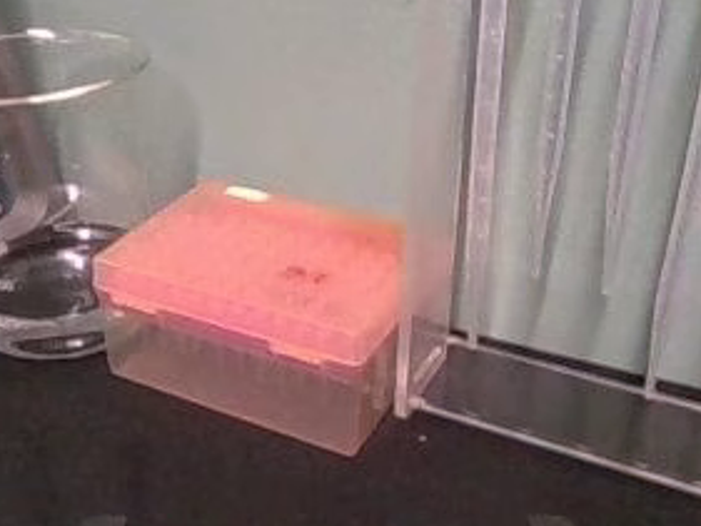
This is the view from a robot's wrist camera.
(1) Estimate the distance that separates the spot at (61, 86) and the spot at (290, 300). Report lengths in mm.
Solution: 149 millimeters.
(2) Using depth, how far is the spot at (380, 133) from the spot at (320, 125), in mm?
Solution: 27 millimeters.
(3) How distant is the spot at (400, 327) from the spot at (555, 58), in mm?
Solution: 111 millimeters.
